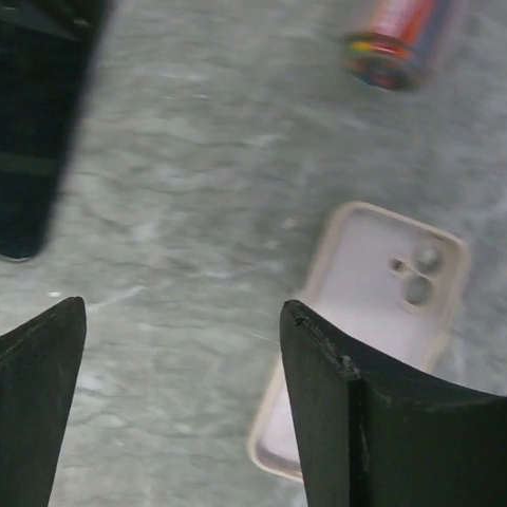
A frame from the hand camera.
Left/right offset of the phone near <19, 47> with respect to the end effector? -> 8.3 cm to the left, approximately.
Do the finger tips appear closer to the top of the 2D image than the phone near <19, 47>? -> No.
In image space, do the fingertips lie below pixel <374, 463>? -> No.
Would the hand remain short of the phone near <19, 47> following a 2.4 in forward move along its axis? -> Yes
